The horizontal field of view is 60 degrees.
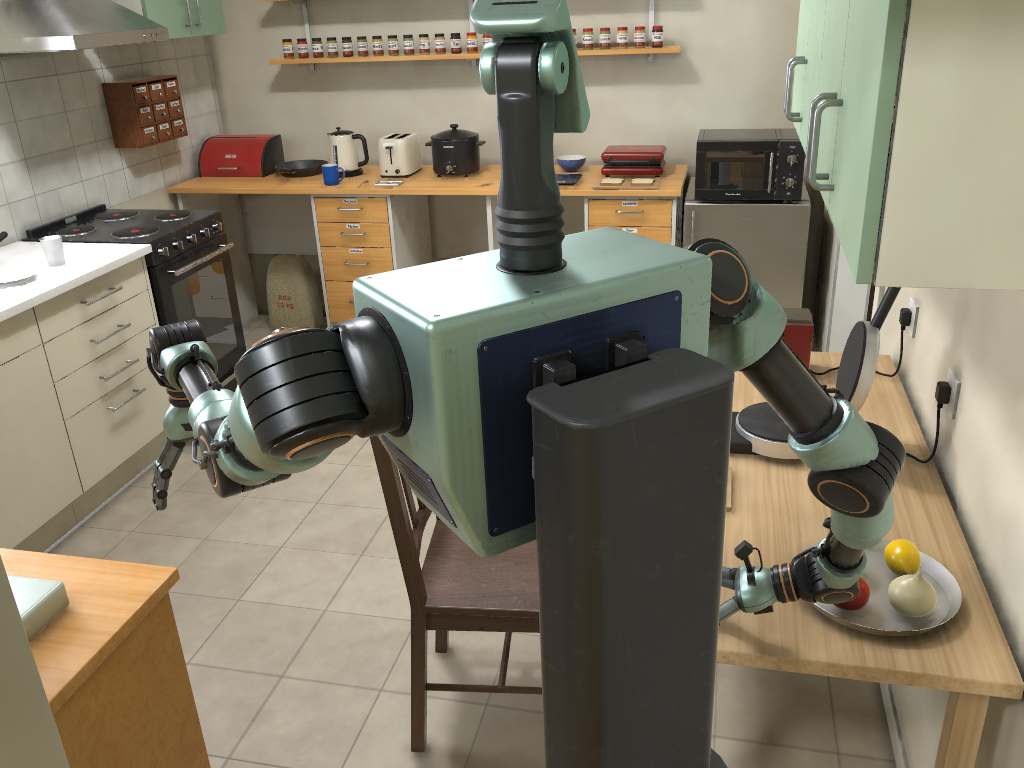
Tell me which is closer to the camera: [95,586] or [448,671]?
[95,586]

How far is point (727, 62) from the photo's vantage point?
4.307m

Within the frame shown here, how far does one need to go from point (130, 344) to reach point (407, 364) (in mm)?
3003

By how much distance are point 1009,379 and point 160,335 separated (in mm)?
1370

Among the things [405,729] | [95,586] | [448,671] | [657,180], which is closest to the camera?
[95,586]

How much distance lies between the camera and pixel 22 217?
3.632 m

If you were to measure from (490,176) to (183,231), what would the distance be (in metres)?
1.518

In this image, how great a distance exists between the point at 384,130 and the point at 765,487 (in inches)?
140.89

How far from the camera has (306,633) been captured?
2698 mm

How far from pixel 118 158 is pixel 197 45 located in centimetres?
95.4

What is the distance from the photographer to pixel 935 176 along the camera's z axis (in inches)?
38.49

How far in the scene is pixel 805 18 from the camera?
6.610 ft

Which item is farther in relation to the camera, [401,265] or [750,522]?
[401,265]

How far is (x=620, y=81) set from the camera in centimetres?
445.3

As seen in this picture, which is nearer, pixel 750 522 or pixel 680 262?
pixel 680 262

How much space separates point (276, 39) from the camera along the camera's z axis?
15.621 feet

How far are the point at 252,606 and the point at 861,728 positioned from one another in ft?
5.947

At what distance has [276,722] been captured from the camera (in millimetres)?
2370

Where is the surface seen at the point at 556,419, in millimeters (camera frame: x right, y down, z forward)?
(36, 29, 720)

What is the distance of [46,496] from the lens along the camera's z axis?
305.3cm

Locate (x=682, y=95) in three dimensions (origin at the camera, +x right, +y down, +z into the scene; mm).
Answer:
(845, -1431, 4414)

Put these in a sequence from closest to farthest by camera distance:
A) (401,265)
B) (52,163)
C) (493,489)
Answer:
(493,489), (52,163), (401,265)

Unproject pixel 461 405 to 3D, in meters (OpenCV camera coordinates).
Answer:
(-0.044, 0.019, 0.768)
